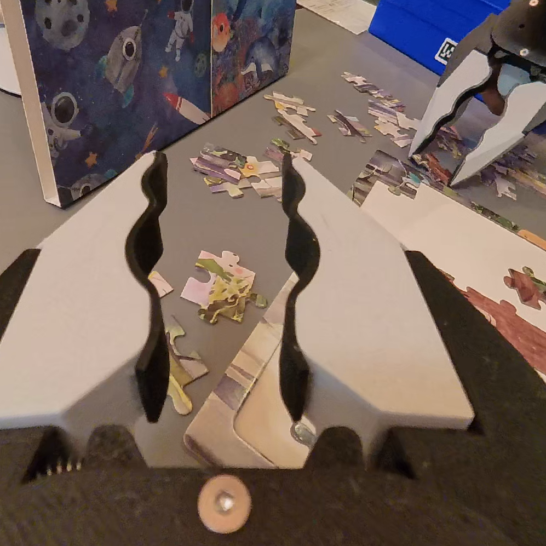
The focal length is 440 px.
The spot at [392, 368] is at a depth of 0.075 m.
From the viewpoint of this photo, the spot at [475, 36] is 0.362 m away.
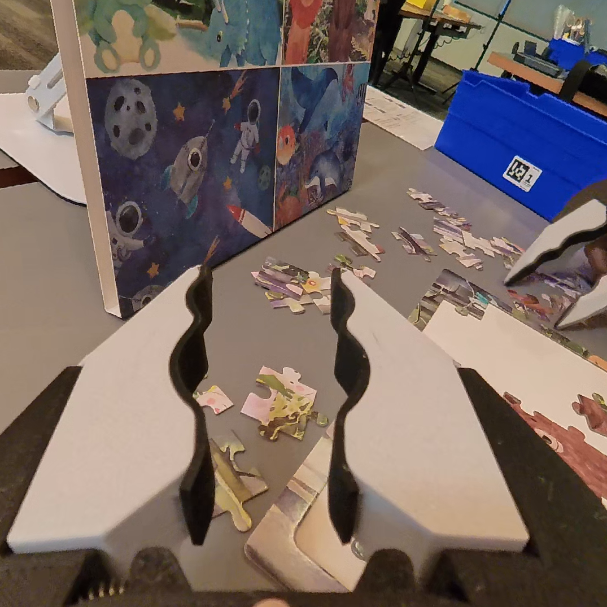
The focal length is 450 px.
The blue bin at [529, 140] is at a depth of 0.590 m.
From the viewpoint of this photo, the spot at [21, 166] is 0.302 m away.
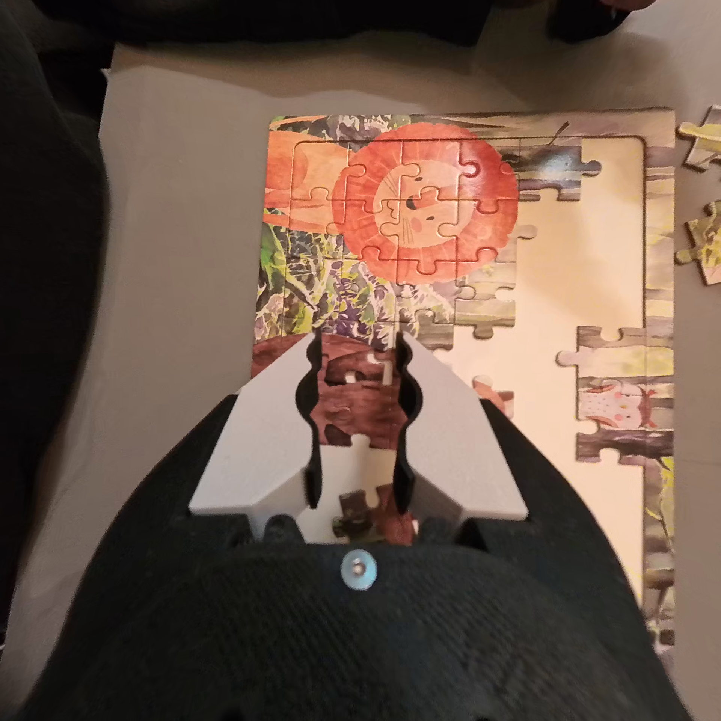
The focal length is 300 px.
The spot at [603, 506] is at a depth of 0.150 m.
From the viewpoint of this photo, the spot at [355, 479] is 0.162 m away.
